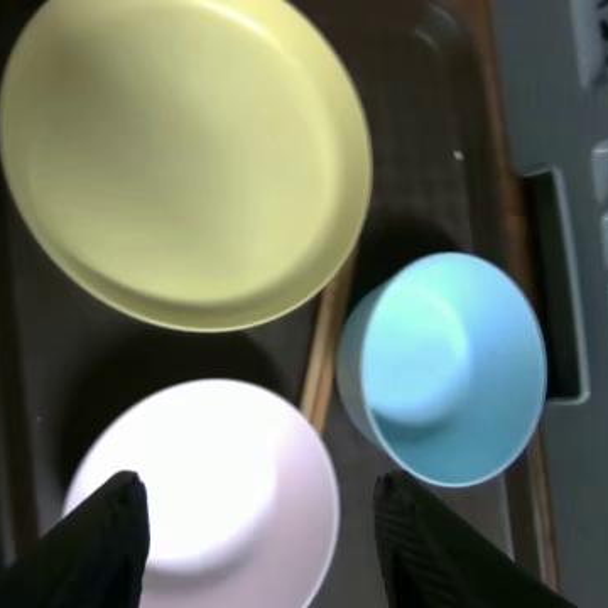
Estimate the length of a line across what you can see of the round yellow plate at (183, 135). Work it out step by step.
Physical span ≈ 18.1 cm
Edge pixels: (4, 165), (370, 165)
Span in the image = 370 - 4 = 366 px
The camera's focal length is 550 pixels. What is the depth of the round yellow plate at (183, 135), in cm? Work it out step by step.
Depth = focal length × physical span / span in the image = 550 × 18.1 / 366 = 27.2 cm
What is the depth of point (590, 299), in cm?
32.8
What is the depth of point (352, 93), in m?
0.294
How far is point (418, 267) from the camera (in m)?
0.276
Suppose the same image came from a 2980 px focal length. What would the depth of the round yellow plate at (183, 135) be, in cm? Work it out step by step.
Depth = focal length × physical span / span in the image = 2980 × 18.1 / 366 = 147.4 cm
